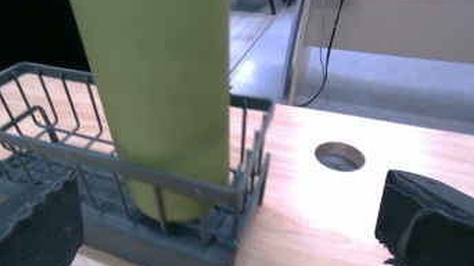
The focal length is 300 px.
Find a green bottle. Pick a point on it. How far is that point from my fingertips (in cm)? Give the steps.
Where the fingertips would meet: at (227, 178), depth ~ 11.2 cm
Green bottle: at (155, 35), depth ~ 11.9 cm
Ahead = object depth - fingertip depth = 11.9 - 11.2 = 0.7 cm
Right of the fingertips ~ -2.7 cm
Down from the fingertips ~ -5.6 cm
Total distance = sqrt(ahead**2 + right**2 + down**2) = sqrt(0.7**2 + (-2.7)**2 + (-5.6)**2) = 6.3 cm
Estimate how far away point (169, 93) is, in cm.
13.3
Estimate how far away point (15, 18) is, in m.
1.015
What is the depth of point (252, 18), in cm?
288.2
